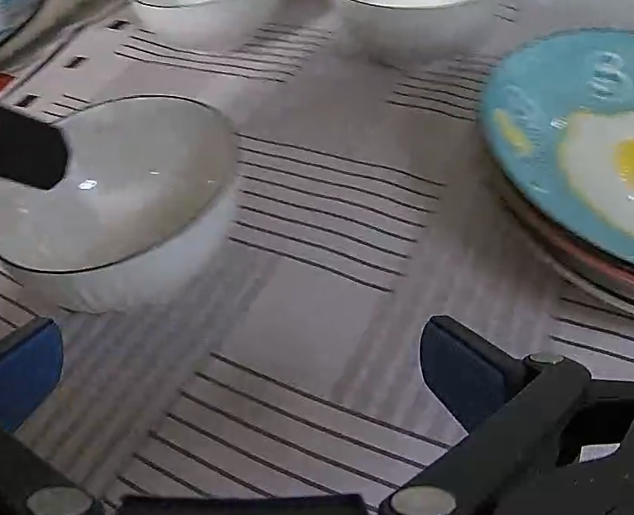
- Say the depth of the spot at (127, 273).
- 225 mm
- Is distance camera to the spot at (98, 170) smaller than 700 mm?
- Yes
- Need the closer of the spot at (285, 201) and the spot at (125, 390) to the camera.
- The spot at (125, 390)
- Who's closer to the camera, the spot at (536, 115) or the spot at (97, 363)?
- The spot at (97, 363)
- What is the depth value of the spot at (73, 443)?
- 224 mm
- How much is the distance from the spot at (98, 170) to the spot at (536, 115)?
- 226 mm
